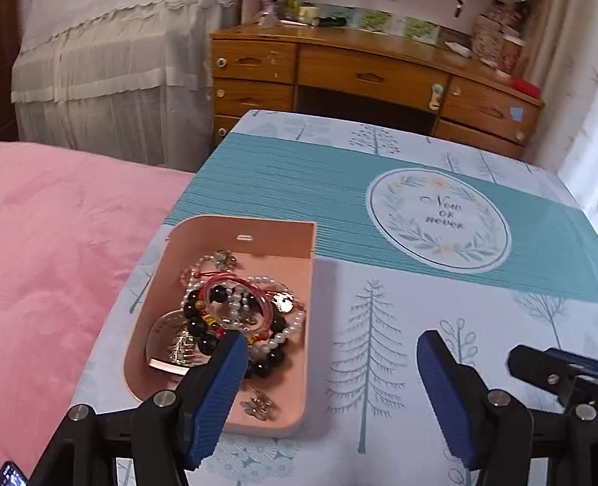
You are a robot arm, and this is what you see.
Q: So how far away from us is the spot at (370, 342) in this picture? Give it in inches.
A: 10.2 inches
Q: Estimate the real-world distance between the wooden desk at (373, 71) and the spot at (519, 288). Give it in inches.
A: 35.1 inches
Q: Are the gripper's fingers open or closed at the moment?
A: The gripper is open.
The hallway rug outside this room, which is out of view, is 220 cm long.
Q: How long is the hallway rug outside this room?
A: The hallway rug is 220 cm long.
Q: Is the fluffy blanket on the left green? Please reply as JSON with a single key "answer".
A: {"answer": "no"}
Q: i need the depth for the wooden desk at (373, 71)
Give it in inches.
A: 36.9 inches
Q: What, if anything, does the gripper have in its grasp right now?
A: nothing
